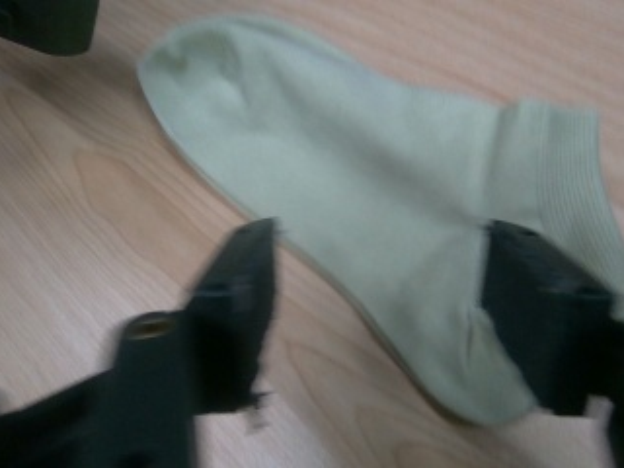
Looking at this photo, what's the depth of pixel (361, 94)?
Approx. 167 millimeters
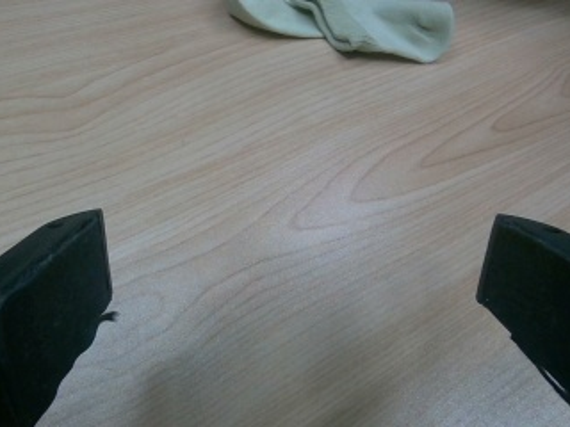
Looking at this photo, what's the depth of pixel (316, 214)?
Approx. 148 millimeters
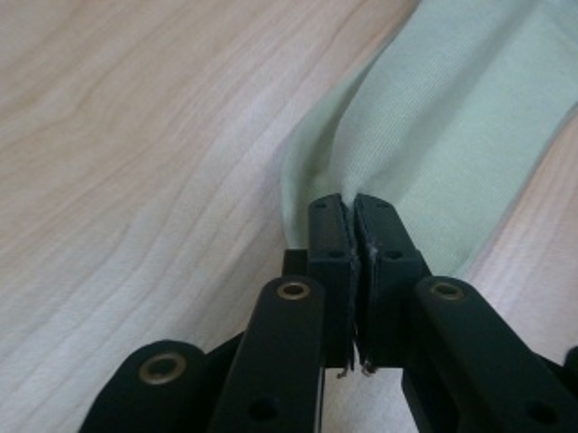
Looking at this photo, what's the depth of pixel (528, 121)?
Approx. 148 millimeters
